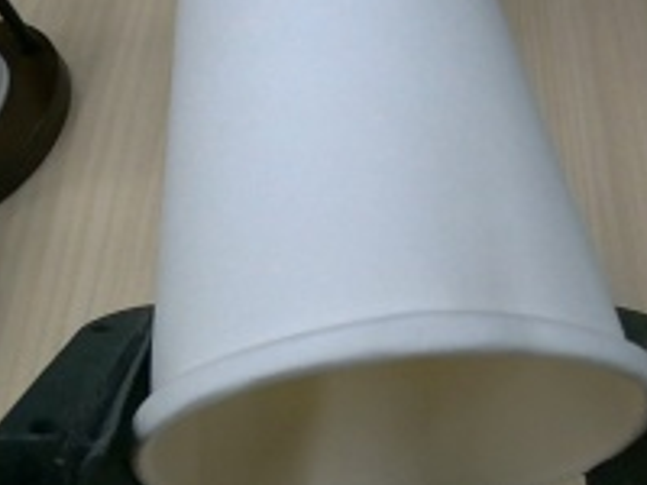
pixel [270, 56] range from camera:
7.1 cm
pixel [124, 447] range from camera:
7.0 cm
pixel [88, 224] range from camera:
25.1 cm
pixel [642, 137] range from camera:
21.8 cm
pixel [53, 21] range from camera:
32.2 cm
